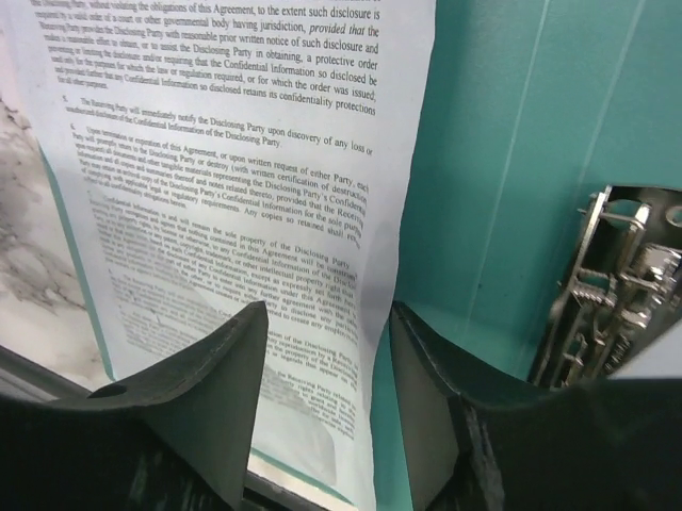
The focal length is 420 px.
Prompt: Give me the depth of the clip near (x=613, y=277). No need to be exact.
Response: 12 centimetres

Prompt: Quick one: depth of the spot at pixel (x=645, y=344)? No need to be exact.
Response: 13 centimetres

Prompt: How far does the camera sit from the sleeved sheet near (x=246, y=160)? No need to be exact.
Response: 17 centimetres

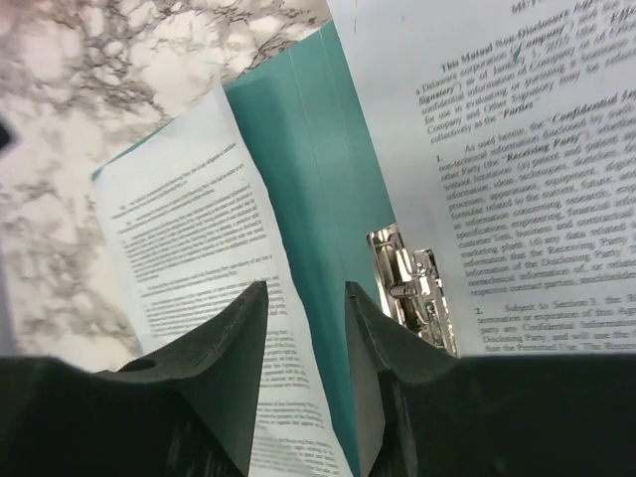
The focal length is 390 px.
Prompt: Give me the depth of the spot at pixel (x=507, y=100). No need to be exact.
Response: 16 centimetres

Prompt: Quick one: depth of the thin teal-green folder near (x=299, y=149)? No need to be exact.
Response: 22 centimetres

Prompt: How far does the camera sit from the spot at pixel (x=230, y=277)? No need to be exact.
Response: 26 centimetres

